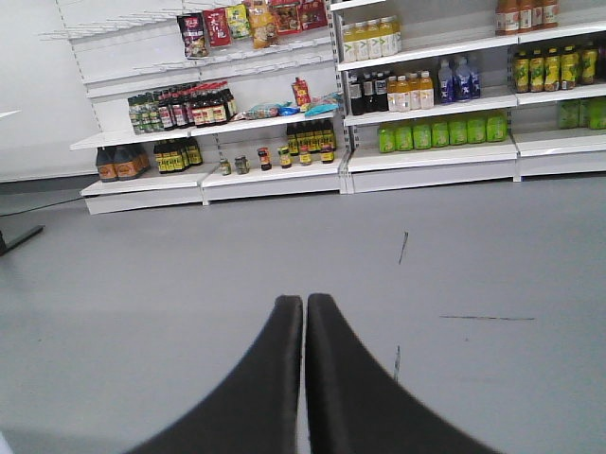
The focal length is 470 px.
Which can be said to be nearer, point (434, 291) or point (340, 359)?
point (340, 359)

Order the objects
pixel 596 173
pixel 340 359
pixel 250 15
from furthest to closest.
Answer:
pixel 250 15
pixel 596 173
pixel 340 359

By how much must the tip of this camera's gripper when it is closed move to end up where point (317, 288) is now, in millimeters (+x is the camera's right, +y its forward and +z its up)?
(66, 1742, -268)

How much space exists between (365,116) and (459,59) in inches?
22.23

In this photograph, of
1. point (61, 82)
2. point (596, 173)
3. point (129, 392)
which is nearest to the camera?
point (129, 392)

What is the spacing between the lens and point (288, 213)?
8.513 feet

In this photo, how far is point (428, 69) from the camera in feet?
8.630

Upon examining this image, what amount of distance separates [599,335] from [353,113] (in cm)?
171.5

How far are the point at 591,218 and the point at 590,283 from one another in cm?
49.9

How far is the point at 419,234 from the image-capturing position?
211.6cm

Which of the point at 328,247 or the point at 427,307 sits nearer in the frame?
the point at 427,307

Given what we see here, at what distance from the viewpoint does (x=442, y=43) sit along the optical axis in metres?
2.612

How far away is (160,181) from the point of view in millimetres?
3099

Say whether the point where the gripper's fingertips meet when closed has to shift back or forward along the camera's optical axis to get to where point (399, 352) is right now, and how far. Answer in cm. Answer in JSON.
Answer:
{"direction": "forward", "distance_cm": 132.9}

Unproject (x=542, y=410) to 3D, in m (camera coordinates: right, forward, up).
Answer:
(0.596, 1.171, -0.490)

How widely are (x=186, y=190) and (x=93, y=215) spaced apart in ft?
2.347

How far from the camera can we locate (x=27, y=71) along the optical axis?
3398 millimetres

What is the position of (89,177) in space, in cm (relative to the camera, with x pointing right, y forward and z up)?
(-165.3, 369.6, 28.3)

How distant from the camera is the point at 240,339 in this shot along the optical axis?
1.645 meters

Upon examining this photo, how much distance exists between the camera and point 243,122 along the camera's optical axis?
278.3 centimetres

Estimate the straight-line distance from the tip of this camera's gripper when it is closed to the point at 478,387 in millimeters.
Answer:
1325

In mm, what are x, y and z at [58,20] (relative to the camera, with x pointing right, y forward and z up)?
(-1617, 3155, 1292)

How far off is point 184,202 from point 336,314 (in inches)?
119.18

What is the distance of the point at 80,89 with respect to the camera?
3.361 metres

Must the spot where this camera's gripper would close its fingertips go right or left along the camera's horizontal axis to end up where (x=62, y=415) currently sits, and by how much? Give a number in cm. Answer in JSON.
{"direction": "left", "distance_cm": 73.1}

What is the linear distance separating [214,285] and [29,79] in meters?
2.473
